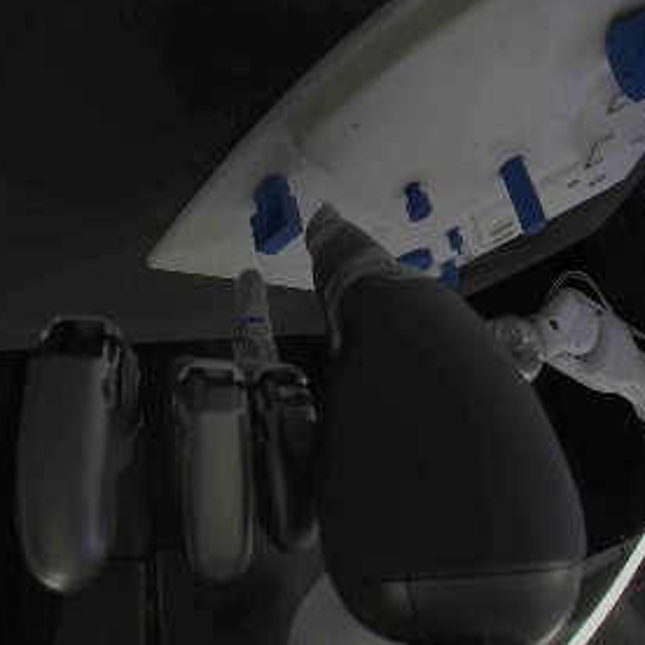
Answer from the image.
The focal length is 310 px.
### narrower than 0.01 meters, the blue block at (276, 223)? Yes or no?
No

### How far is the blue block at (276, 223) from me, looking through this camera? Answer in m. Answer in a sentence.
The photo places the blue block at (276, 223) at a depth of 0.136 meters.

